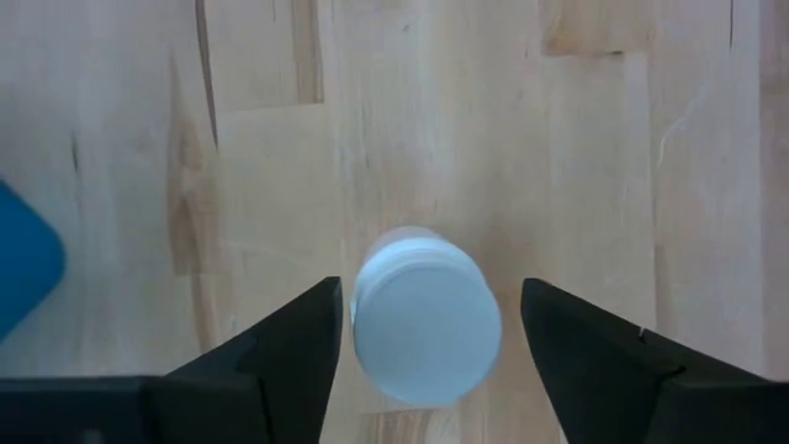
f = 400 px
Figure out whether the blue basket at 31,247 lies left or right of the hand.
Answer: left
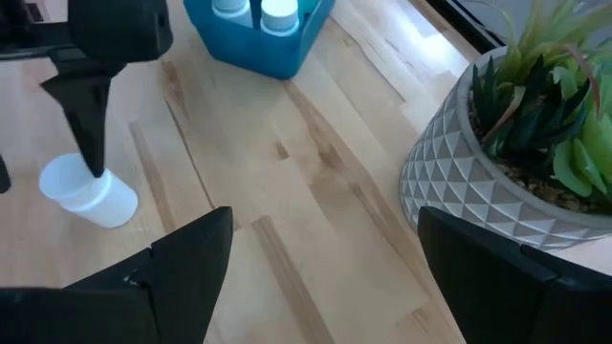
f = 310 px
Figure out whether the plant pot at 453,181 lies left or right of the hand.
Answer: right
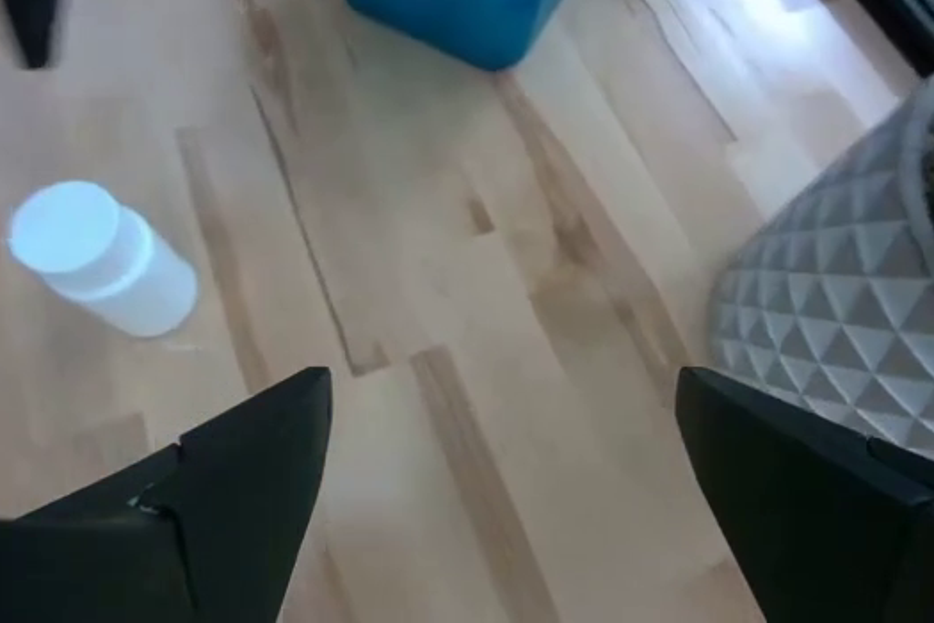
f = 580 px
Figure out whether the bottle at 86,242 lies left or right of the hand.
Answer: left
